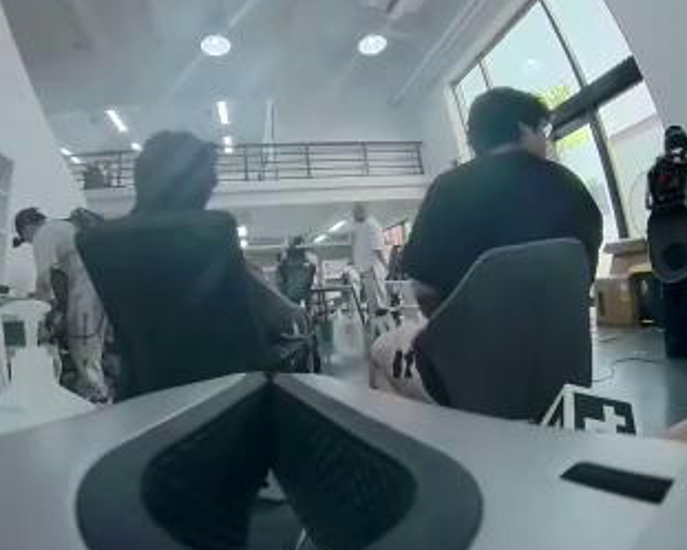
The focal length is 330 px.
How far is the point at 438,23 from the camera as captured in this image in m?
4.59

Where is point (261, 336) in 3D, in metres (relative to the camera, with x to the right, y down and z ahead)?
(-0.182, 0.145, 0.746)

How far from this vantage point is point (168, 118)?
5.39 m

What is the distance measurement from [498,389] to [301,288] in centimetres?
258.0

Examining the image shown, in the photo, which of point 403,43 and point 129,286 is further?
point 403,43

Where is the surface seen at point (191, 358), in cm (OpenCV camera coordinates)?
(-36.3, 21.8, 76.1)

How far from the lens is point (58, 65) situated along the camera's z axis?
3.85 meters

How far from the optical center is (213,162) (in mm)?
773

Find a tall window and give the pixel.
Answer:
[557, 54]

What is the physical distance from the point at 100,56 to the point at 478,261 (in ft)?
22.11

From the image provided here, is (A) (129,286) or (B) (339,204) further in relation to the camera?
(B) (339,204)

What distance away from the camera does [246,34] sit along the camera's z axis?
442.4 cm

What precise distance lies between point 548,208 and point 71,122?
758.6cm

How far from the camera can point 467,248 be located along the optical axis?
0.73 metres

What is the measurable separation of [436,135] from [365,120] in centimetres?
148.8

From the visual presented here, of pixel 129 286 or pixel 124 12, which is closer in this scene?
pixel 129 286

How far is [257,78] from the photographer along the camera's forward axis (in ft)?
17.41

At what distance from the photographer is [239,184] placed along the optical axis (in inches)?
220.09
